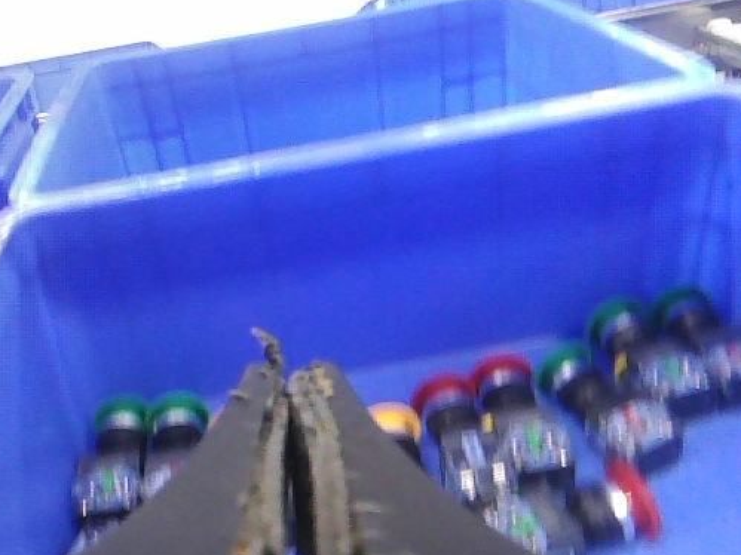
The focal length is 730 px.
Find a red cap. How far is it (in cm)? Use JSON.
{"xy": [646, 515], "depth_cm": 33.5}
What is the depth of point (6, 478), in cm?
32.5
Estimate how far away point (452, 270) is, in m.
0.446
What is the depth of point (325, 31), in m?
0.687
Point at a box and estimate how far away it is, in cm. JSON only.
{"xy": [171, 109], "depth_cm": 70.4}
